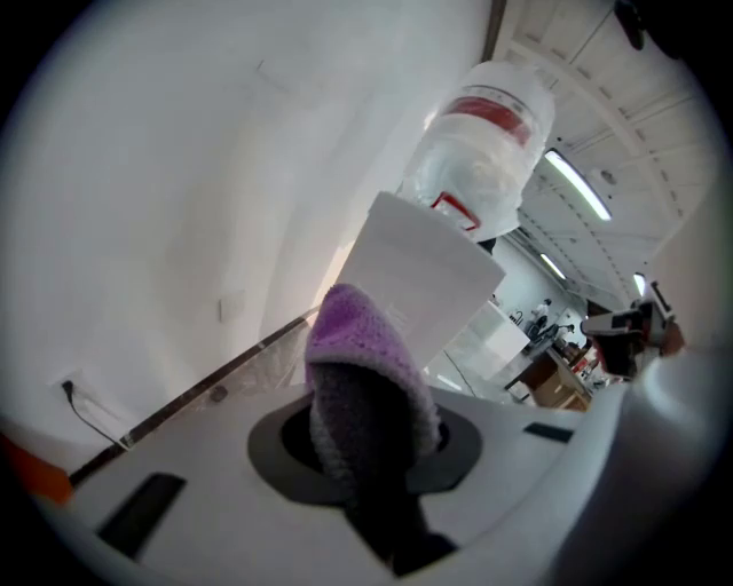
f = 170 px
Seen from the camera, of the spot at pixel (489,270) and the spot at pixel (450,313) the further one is the spot at pixel (450,313).
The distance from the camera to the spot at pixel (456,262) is 0.279 m.
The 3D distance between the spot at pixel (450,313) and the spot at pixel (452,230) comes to 0.152 m.
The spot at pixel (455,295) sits 0.296 m from the camera.
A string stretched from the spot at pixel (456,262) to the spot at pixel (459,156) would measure 0.204 m.
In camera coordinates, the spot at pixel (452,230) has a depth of 0.267 m.
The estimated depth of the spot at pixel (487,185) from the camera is 0.251 m.
